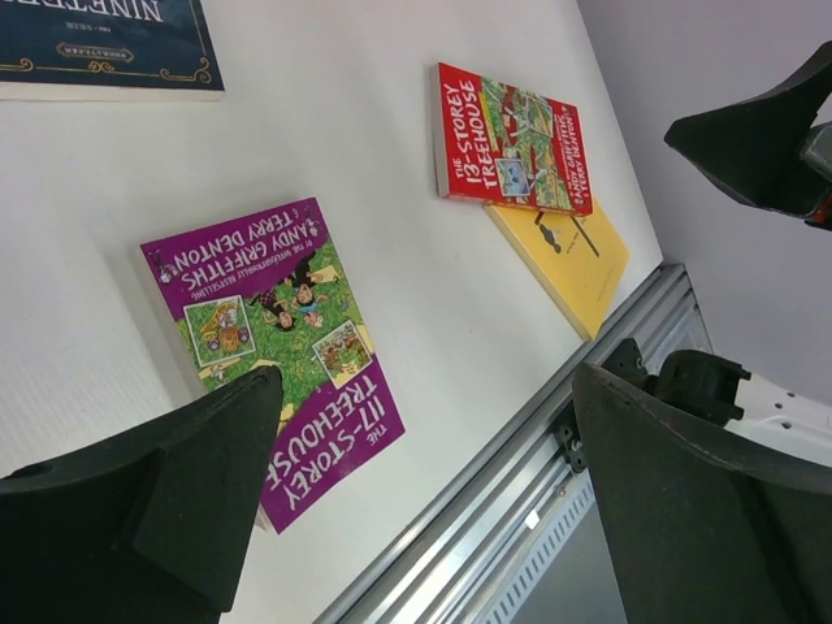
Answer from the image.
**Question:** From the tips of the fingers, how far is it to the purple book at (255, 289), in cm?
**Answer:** The fingertips are 22.4 centimetres from the purple book at (255, 289).

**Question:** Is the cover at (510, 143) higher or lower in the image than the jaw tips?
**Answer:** The cover at (510, 143) is higher in the image.

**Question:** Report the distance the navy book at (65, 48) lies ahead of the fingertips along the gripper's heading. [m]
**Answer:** 0.219 metres from the fingertips.

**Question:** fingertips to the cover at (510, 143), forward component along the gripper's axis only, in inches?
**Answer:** Estimated 15.3 inches.

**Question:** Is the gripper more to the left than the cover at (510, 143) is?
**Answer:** yes

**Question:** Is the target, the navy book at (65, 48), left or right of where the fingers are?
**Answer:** I'm going with left.

